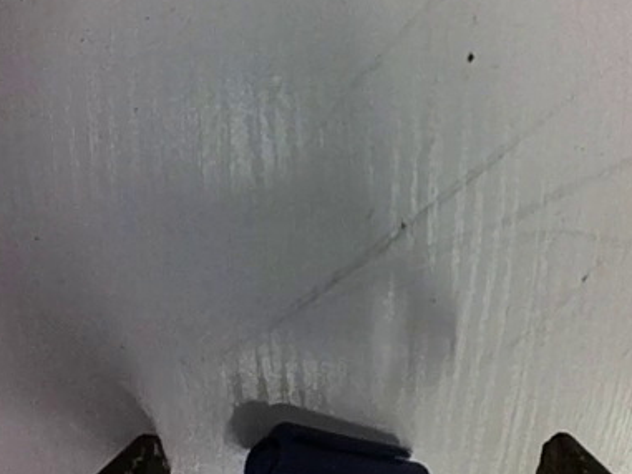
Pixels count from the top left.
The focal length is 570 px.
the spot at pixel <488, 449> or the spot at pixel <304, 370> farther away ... The spot at pixel <488, 449>.
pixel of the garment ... Garment not visible.
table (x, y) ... <342, 40>
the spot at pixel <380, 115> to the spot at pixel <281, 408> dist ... 6 cm.
